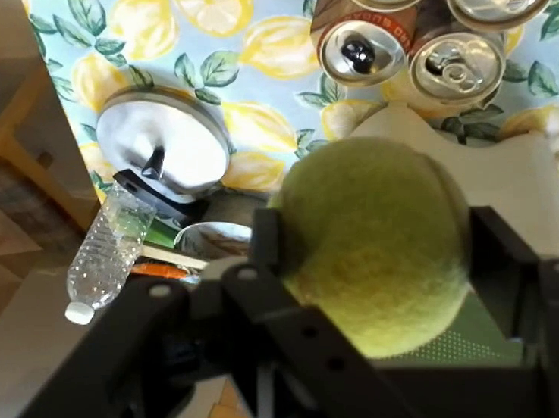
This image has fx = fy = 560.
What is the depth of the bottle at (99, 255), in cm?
65.2
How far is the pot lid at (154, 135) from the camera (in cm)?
63.4
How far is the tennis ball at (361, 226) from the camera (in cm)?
14.9
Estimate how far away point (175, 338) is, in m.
0.110
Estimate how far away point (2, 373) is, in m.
1.867
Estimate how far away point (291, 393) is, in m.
0.088
